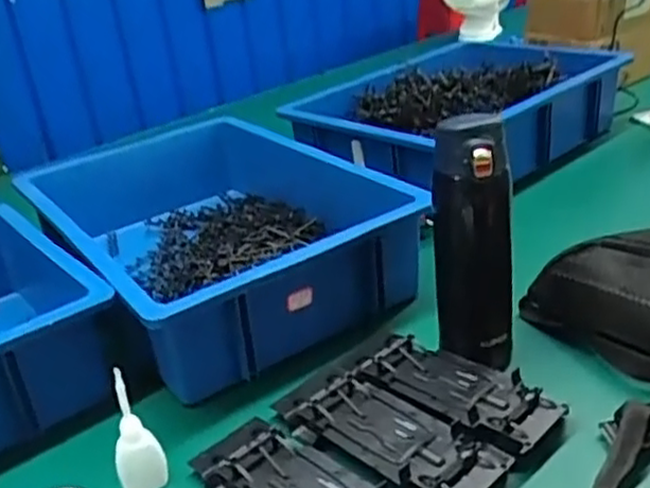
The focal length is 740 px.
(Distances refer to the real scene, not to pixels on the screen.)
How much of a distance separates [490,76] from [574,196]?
0.226 m

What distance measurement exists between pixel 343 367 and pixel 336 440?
3.88 inches

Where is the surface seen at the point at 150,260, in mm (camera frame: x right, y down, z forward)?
(-206, 19, 861)

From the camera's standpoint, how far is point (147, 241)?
2.987 ft

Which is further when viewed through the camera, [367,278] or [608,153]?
[608,153]

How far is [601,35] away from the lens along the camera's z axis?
4.513 feet

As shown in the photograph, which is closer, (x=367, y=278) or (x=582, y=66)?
(x=367, y=278)

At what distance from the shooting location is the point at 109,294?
612 mm

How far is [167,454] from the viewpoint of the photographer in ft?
1.920

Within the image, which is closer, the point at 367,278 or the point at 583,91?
the point at 367,278

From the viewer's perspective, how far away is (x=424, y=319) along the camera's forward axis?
0.772m

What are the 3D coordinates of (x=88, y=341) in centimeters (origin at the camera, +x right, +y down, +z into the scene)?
(-20.2, 8.3, 62.3)

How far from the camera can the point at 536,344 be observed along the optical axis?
671mm

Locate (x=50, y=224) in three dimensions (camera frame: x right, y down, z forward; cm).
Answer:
(-29.5, -2.1, 78.4)

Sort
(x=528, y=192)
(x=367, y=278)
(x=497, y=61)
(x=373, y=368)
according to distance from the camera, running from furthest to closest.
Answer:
(x=497, y=61) > (x=528, y=192) > (x=367, y=278) > (x=373, y=368)

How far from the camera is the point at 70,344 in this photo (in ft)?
1.993

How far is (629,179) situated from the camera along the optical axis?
3.392 ft

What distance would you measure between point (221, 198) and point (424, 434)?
55.4 centimetres

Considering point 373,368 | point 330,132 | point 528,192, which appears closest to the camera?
point 373,368

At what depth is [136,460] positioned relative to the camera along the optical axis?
1.787ft

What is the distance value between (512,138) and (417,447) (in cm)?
58.4

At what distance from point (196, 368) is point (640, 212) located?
0.738 meters

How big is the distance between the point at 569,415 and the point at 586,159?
0.569m
